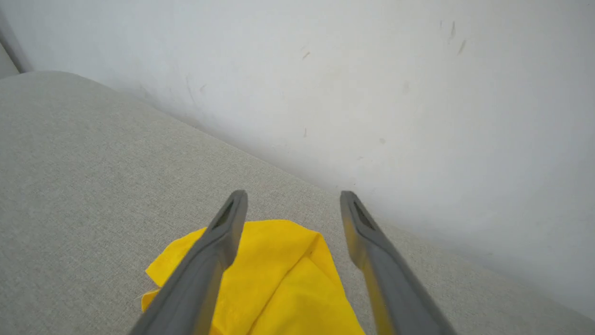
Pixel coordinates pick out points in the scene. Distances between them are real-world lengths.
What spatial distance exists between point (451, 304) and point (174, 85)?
1.838ft

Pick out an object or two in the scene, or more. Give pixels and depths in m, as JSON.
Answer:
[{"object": "white wall", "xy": [372, 68], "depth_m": 0.300}]

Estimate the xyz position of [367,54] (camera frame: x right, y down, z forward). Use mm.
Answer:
(86, -140, 293)

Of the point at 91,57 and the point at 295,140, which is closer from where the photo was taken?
the point at 295,140

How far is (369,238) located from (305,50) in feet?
0.989

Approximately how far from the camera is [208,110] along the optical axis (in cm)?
47.2

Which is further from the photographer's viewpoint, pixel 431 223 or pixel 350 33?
pixel 431 223

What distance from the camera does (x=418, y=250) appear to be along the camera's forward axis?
0.300 metres

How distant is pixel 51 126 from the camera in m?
0.317

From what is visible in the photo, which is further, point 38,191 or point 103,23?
point 103,23

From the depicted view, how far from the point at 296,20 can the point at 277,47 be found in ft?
0.152

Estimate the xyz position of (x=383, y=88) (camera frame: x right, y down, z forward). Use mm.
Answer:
(112, -103, 311)

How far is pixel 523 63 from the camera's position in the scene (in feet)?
0.778

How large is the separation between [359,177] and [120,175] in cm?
35.0

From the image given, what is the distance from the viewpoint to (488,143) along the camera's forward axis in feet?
0.979

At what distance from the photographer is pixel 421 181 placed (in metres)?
0.372

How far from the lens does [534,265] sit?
379 mm

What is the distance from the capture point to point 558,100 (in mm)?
242
